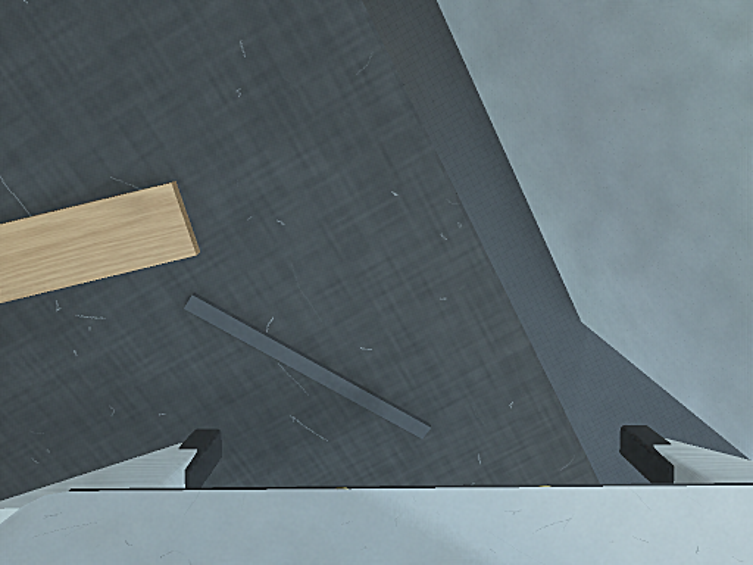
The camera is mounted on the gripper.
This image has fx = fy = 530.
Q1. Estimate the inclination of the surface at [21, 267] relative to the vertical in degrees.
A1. 90

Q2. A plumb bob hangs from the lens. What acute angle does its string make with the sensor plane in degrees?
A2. 72

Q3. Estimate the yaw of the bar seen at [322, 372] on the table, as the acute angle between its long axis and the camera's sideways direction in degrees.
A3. 34

